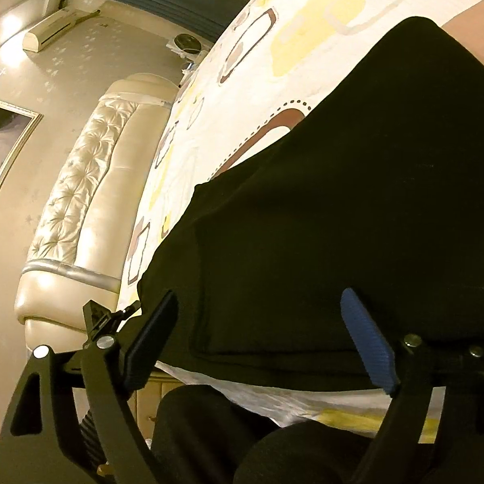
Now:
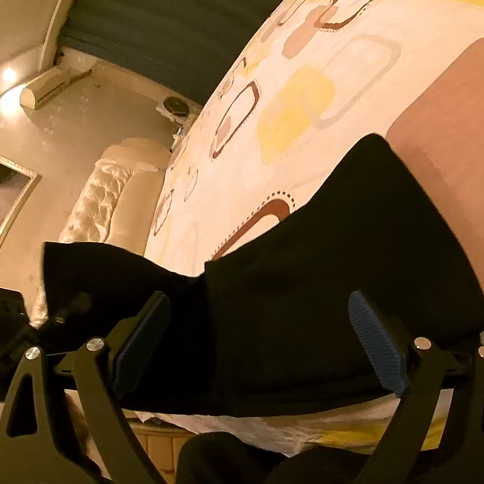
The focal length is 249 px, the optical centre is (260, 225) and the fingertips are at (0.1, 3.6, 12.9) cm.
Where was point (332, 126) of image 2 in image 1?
[361, 32]
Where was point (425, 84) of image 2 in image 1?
out of view
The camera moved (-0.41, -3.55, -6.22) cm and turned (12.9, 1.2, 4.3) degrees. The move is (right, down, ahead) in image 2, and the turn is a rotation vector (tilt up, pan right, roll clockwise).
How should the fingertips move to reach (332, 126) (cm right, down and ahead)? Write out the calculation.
In image 1: (361, 32)
Lens distortion: too large to triangulate
Depth ≈ 28.2 cm
Right of the camera ≈ 9.0 cm
Down from the camera ≈ -12.3 cm
From the fingertips = (right, down, depth) − fingertips = (9.0, -12.3, 28.2) − (0.1, 3.6, 12.9) = (8.9, -15.9, 15.3) cm
If I closed now, would that point be between the fingertips? no
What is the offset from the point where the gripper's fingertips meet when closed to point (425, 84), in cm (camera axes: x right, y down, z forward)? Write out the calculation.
In image 1: out of view, so can't triangulate
Depth ≈ 17.1 cm
Right of the camera ≈ 15.9 cm
Down from the camera ≈ -13.6 cm
From the fingertips = (right, down, depth) − fingertips = (15.9, -13.6, 17.1) − (0.1, 3.6, 12.9) = (15.8, -17.2, 4.2) cm
If I closed now, would that point be between the fingertips? no
